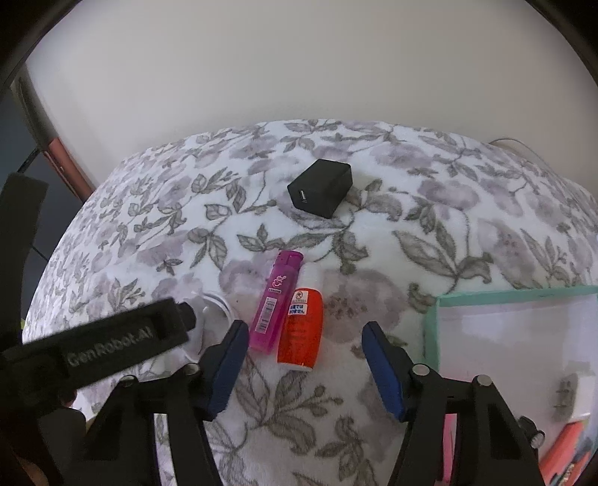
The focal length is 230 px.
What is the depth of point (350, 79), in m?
0.28
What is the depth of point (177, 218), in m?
0.26
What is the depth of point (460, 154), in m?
0.23
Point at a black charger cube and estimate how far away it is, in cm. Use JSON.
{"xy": [318, 189], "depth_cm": 19.0}
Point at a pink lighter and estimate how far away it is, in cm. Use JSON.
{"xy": [273, 307], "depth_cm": 16.3}
